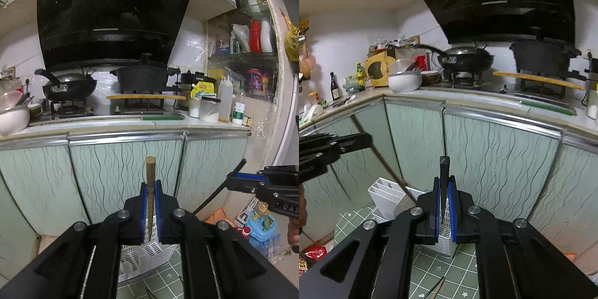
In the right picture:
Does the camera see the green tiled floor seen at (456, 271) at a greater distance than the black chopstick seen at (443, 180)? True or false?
True
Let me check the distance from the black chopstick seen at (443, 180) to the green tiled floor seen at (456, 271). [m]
Straight line: 0.368 metres.
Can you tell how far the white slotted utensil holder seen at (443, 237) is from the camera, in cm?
I'd say 26.4 centimetres.
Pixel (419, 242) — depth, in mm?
Maybe 67 millimetres.
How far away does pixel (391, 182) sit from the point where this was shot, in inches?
Depth: 14.6 inches.
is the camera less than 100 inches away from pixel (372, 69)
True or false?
True
